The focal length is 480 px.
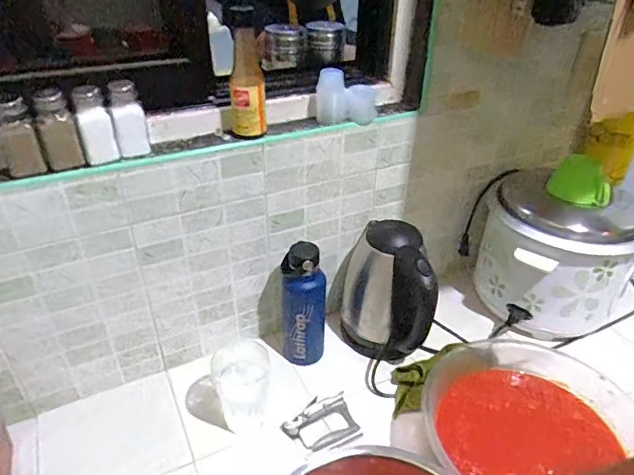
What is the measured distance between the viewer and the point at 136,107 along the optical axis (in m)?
0.601

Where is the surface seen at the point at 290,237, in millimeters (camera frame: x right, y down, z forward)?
(-44, -1, 799)

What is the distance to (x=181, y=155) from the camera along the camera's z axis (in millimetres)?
642

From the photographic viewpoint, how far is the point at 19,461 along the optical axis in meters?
0.687

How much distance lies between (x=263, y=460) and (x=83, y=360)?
1.037ft

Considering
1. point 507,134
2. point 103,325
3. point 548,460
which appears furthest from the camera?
point 507,134

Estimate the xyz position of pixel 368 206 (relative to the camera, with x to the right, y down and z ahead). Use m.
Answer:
(0.090, -0.055, 0.845)

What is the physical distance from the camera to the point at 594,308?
846mm

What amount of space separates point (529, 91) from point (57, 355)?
2.846 ft

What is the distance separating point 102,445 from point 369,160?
602 mm

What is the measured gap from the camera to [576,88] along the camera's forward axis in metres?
0.798

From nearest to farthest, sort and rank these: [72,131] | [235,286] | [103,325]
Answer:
[72,131], [103,325], [235,286]

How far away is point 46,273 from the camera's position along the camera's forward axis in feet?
2.103

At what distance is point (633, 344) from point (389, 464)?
766mm

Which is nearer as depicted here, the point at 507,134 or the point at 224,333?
the point at 224,333

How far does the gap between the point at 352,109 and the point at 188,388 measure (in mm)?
524

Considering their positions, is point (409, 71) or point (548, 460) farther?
point (409, 71)

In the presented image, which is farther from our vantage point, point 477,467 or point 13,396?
point 13,396

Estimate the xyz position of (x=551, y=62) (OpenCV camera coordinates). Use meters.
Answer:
(0.360, -0.268, 0.736)

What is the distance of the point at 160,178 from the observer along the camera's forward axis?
63.8cm

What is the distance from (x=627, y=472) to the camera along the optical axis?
0.371 m

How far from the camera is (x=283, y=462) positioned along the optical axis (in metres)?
0.705

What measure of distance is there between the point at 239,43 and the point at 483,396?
1.996 feet
